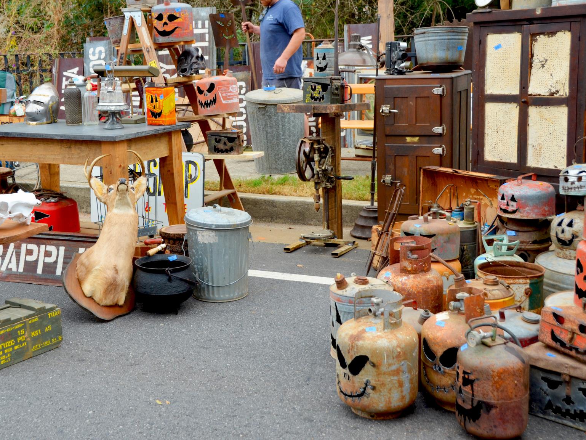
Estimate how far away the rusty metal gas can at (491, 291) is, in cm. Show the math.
Edge pixels: (455, 277), (502, 307)
True span: about 30.1 cm
Span in pixels = sqrt((502 - 455)^2 + (307 - 277)^2) = 56 px
Focal length: about 690 px
Distance from the camera = focal length * true span / span in pixels = 690 * 30.1 / 56 = 370.9 cm
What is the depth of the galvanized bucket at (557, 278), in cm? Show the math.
Edge pixels: (543, 252), (544, 299)
True span: about 28.3 cm
Span in pixels = sqrt((544 - 543)^2 + (299 - 252)^2) = 47 px
Distance from the camera = focal length * true span / span in pixels = 690 * 28.3 / 47 = 415.5 cm
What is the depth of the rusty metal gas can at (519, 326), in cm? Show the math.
Edge pixels: (498, 316), (540, 316)
True span: about 21.4 cm
Span in pixels = 540 - 498 = 42 px
Distance from the camera = focal length * true span / span in pixels = 690 * 21.4 / 42 = 351.6 cm
